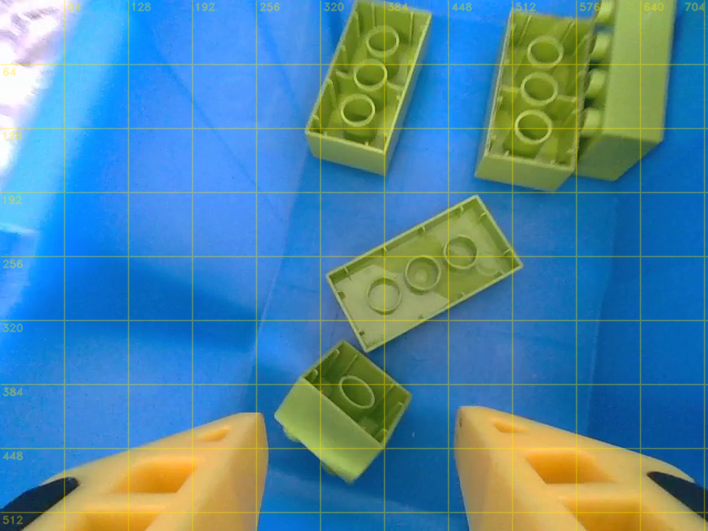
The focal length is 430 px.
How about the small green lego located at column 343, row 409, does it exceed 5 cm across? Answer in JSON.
{"estimate": false}
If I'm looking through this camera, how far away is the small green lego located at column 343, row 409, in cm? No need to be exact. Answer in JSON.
{"estimate_cm": 13}
